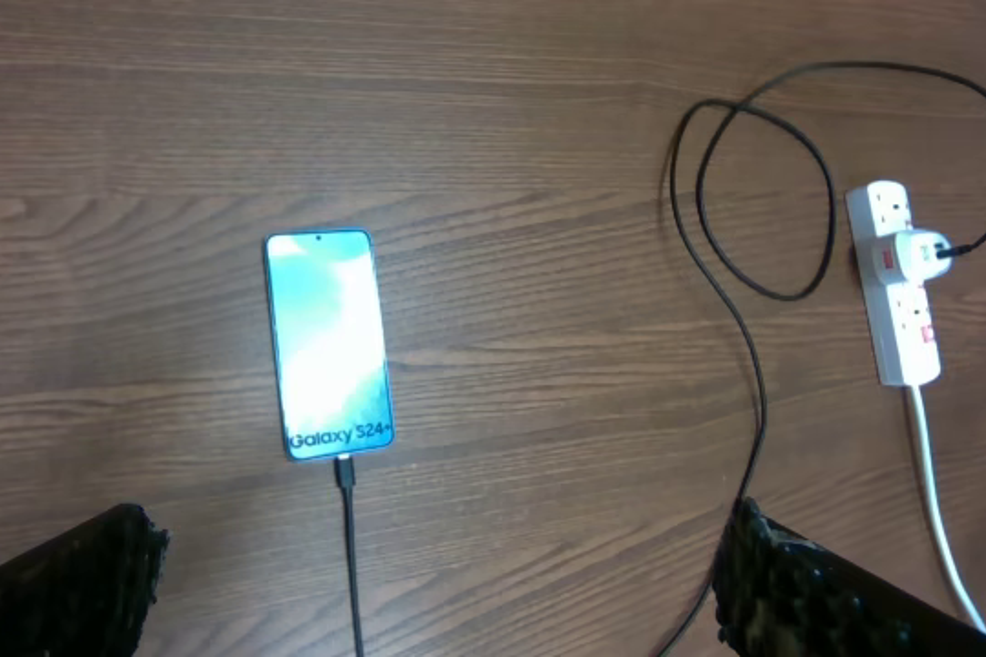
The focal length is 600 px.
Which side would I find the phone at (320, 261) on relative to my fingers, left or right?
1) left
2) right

1

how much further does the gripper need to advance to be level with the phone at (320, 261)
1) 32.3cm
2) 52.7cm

1

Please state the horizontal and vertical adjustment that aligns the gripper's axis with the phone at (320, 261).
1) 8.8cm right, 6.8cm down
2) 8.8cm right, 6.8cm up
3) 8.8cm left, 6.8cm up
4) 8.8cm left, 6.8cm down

4

